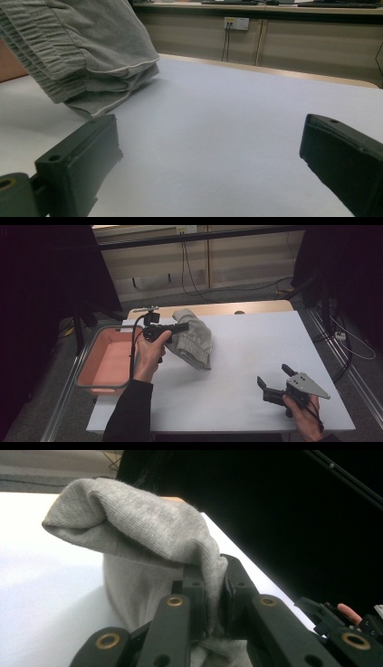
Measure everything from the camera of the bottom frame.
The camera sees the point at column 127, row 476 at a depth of 145 centimetres.
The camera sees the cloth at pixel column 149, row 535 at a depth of 9 centimetres.
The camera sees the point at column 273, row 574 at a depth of 121 centimetres.
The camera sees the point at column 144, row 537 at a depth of 9 centimetres.
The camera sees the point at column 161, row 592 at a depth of 13 centimetres.
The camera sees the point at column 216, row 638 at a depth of 9 centimetres.
